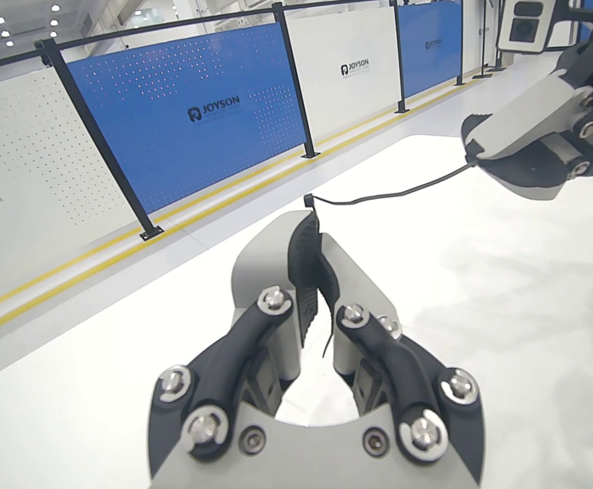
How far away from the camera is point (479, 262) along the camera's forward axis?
0.999 feet

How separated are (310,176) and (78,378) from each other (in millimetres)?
2142

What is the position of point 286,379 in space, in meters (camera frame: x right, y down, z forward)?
(-0.003, 0.045, 0.100)

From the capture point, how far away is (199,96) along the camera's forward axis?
6.415 feet

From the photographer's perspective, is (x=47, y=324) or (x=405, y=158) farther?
(x=47, y=324)

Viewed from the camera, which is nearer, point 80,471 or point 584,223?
point 80,471

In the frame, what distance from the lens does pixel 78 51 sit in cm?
158.5

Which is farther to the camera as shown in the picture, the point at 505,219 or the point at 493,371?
the point at 505,219

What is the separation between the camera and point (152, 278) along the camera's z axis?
63.00 inches

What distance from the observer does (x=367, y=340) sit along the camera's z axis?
0.265 feet

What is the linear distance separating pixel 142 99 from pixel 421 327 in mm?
2063

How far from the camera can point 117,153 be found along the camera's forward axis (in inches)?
69.91

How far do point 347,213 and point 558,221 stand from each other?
26.6 cm

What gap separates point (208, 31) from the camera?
1.996 meters

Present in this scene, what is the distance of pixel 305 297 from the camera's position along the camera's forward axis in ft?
0.392

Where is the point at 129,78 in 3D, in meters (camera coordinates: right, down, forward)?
(-0.979, -0.966, 1.694)

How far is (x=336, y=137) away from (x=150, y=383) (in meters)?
2.857

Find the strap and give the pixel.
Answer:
(397, 195)
